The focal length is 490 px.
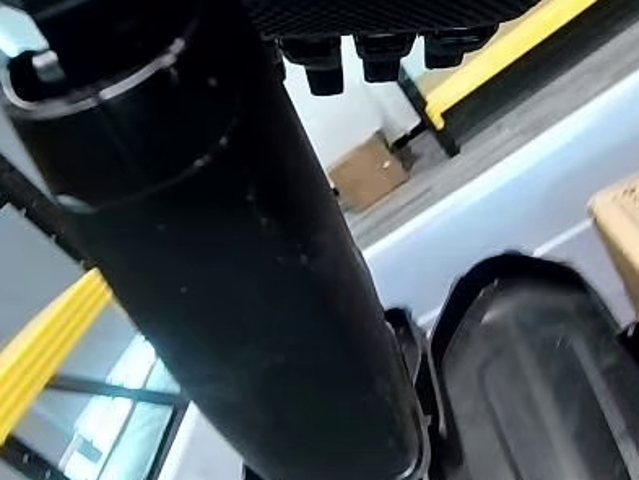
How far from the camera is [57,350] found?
630mm

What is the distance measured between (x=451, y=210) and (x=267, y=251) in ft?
1.21

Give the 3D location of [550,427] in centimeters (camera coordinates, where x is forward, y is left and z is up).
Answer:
(28.0, -13.1, -10.5)

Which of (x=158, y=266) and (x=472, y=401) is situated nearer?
(x=158, y=266)

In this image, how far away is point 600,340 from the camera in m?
0.30

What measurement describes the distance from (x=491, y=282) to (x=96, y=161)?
0.38 meters

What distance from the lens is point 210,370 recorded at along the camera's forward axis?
2.72 inches

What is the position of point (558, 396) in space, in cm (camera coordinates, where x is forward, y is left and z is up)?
(29.0, -14.2, -9.2)

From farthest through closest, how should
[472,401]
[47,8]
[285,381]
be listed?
[472,401] → [285,381] → [47,8]

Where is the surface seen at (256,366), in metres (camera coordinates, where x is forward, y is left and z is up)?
(0.068, 0.009, -0.017)

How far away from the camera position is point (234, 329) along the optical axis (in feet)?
0.21

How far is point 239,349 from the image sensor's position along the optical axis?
67 millimetres

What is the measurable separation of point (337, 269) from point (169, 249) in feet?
0.07

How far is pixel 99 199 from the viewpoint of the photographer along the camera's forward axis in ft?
0.18

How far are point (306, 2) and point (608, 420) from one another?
28.8 centimetres

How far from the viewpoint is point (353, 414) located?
3.01 inches

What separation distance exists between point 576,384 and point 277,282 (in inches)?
11.23

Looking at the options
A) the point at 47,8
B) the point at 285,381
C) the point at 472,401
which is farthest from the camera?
the point at 472,401

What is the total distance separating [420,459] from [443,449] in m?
0.25

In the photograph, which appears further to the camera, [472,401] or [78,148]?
[472,401]

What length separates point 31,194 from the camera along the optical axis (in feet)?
2.44

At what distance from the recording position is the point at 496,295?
1.265 ft
